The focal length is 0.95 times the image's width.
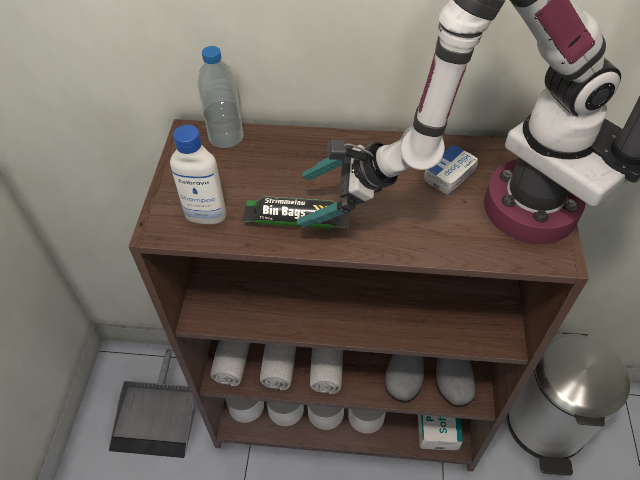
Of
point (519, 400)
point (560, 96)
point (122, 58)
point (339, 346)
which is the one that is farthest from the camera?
point (519, 400)

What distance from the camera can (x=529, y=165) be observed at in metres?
1.007

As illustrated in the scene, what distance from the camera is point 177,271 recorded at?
1333 mm

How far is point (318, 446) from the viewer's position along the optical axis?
1.830 meters

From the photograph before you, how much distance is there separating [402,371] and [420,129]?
89.3cm

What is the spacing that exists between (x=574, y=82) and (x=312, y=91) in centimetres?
51.9

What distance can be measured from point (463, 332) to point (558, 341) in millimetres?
527

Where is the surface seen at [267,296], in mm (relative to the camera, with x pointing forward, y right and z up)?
(1399, -120, -129)

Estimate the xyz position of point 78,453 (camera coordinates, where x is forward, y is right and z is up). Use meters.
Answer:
(1.913, -0.756, -0.668)

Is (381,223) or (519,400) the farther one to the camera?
(519,400)

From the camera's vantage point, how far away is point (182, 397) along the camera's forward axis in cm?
201.9

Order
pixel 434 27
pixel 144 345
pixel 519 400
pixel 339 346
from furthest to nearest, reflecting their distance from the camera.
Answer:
pixel 144 345, pixel 519 400, pixel 339 346, pixel 434 27

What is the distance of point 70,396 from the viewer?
1933 millimetres

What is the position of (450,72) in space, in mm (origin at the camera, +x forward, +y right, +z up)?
(753, 161, 206)

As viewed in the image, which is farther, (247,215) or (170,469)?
(170,469)

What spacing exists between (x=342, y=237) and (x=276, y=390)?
66.1 centimetres

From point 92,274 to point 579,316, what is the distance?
56.78 inches

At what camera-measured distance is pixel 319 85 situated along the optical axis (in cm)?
120.3

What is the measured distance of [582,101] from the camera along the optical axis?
0.874 metres

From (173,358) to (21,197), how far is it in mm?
789

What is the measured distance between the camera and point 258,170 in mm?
1198

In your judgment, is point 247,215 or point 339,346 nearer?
point 247,215

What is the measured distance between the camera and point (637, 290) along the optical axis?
5.389 ft
